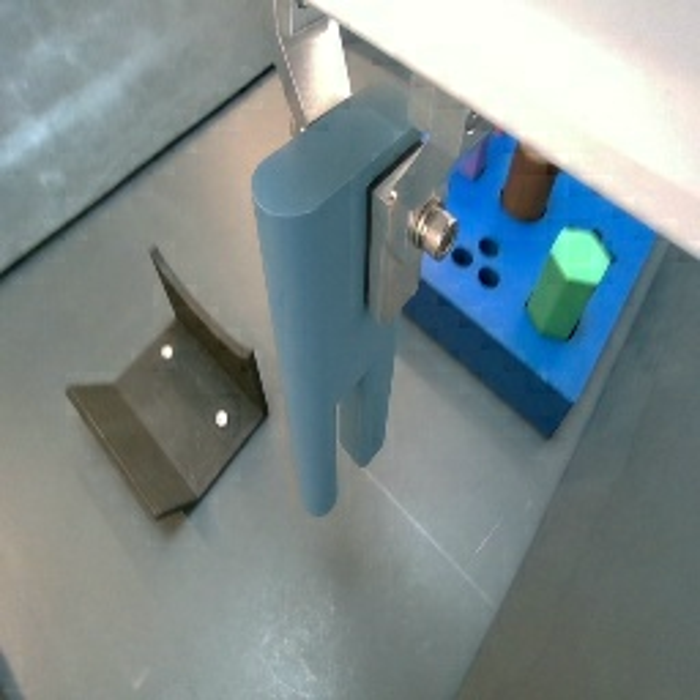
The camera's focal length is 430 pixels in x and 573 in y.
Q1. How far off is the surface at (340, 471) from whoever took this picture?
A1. 34.3cm, roughly.

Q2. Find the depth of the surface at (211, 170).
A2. Around 49.5cm.

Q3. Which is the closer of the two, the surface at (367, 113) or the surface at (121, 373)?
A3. Going with the surface at (367, 113).

